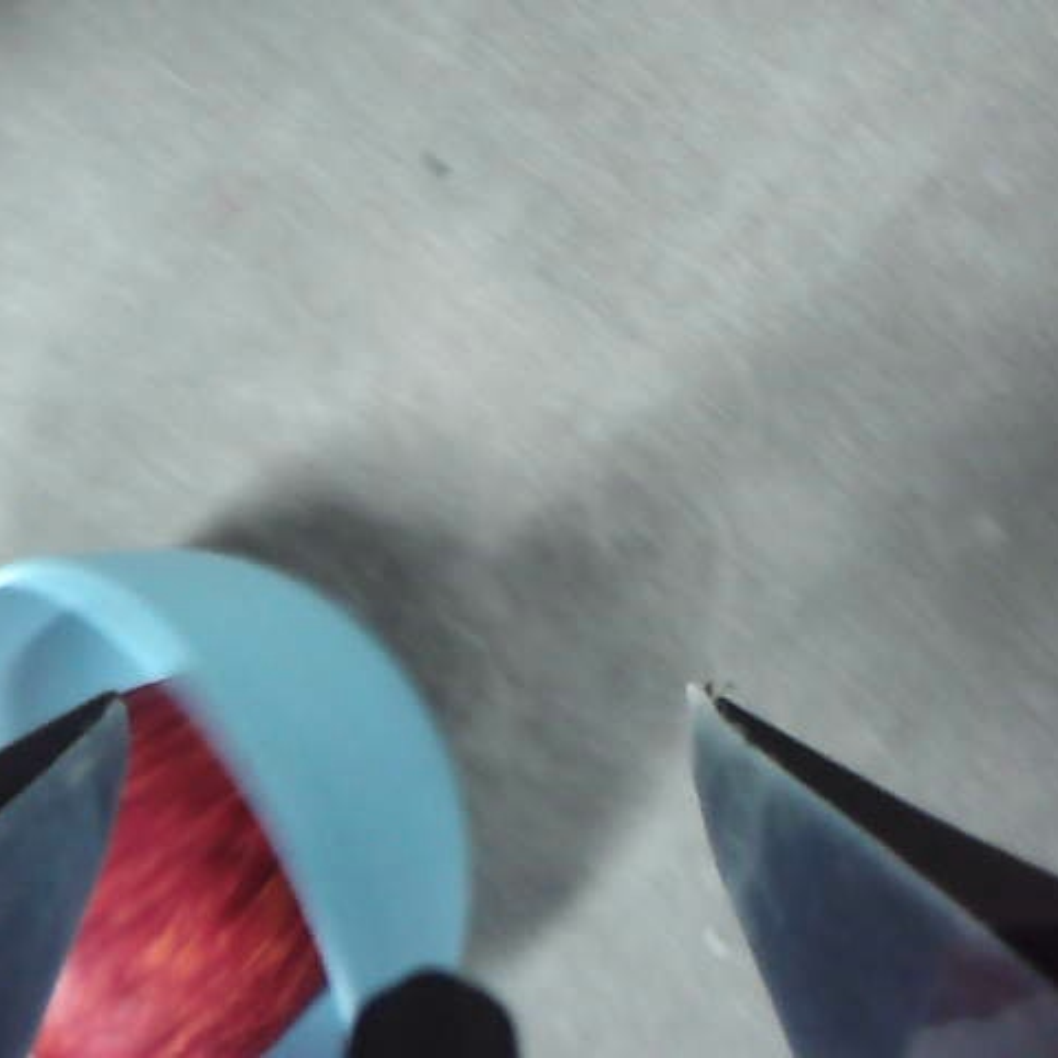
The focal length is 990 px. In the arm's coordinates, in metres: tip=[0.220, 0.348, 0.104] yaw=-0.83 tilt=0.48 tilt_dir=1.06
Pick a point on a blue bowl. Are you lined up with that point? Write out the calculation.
Blue bowl: at (325, 737)
Spot straight below the gripper: (478, 672)
Error right in the image ≈ -0.025 m
Error up in the image ≈ -0.010 m
Image right, in the arm's axes = (cos(yaw), sin(yaw)) = (cos(-0.83), sin(-0.83)) = (0.675, -0.738)
Image up, in the arm's axes = (-sin(yaw), cos(yaw)) = (0.738, 0.675)
Move = error right × image right + error up × image up = -0.025 × (0.675, -0.738) + (-0.010) × (0.738, 0.675) = (-0.024, 0.012) m
Goal = tip + move = (0.220, 0.348) + (-0.024, 0.012) = (0.196, 0.360) m
Length of the move = √((-0.024)² + 0.012²) = 0.027 m
Lined up (within 0.02 m)? 0.027 ≥ 0.02, so no
